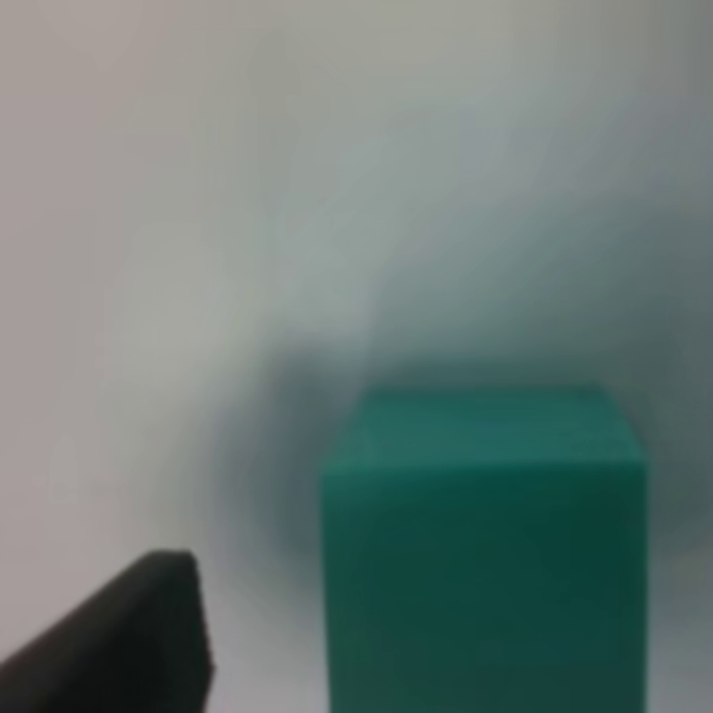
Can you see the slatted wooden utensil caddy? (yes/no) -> No.
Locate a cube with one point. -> (484, 550)
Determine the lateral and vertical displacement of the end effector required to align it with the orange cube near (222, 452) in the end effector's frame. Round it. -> Not visible.
